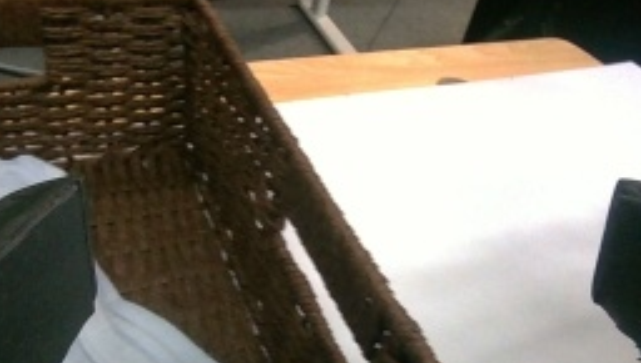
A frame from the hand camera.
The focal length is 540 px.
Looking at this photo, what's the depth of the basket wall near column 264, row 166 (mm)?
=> Roughly 248 millimeters.
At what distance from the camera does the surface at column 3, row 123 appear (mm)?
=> Roughly 304 millimeters.
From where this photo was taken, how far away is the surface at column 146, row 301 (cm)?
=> Roughly 28.4 centimeters.
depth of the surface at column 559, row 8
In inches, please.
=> Roughly 60.9 inches.
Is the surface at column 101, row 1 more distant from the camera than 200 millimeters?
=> Yep.
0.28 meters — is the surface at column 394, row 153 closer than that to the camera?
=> Nope.
